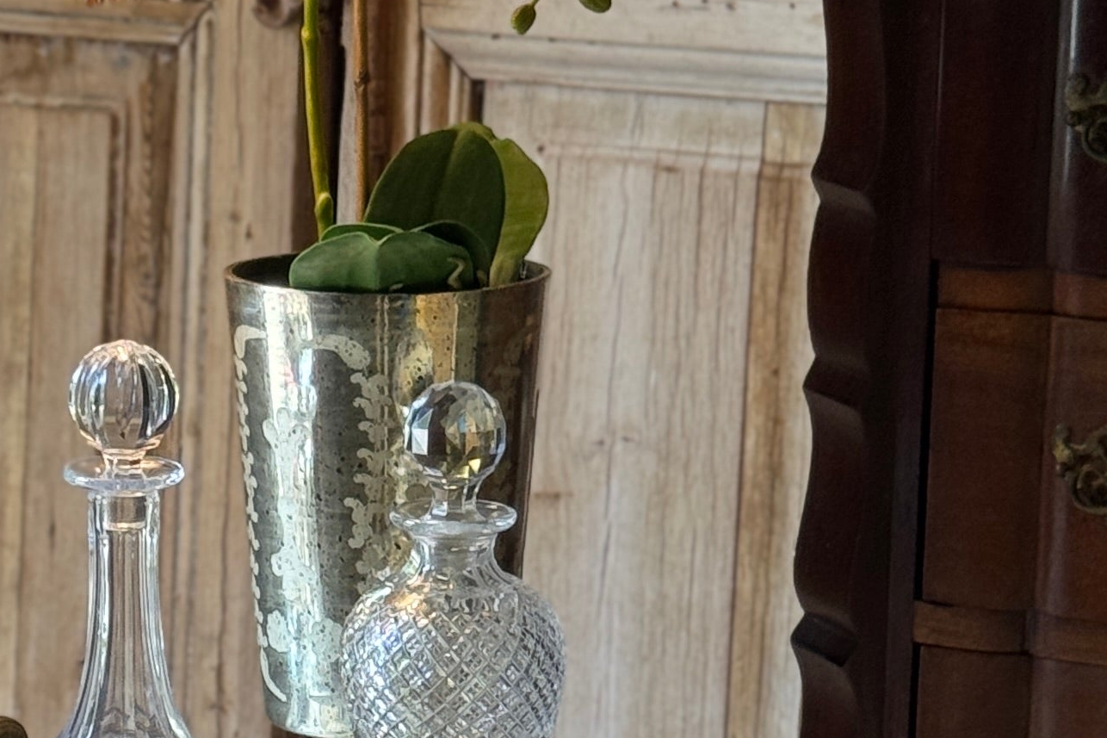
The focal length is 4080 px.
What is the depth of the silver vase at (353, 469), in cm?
213.1
